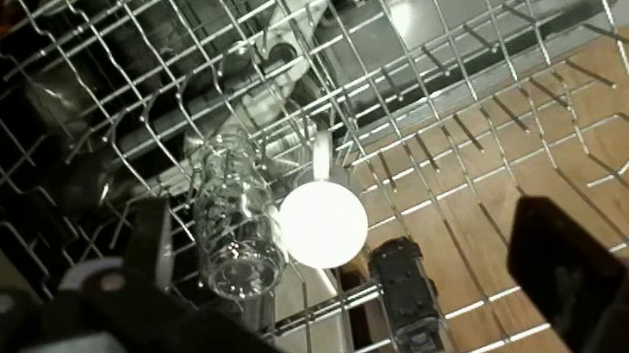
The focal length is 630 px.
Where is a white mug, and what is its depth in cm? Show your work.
Pixel: (322, 225)
Endpoints: (278, 222), (348, 189)
Apparent size = sqrt((348 - 278)**2 + (222 - 189)**2) = 77 px
True size ~ 7.0 cm
Depth = focal length * true size / apparent size = 630 * 7.0 / 77 = 57.3 cm
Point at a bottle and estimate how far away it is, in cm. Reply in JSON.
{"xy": [235, 229], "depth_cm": 53.5}
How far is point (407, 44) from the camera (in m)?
0.608
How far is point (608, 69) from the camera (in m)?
1.152
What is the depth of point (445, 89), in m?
0.626
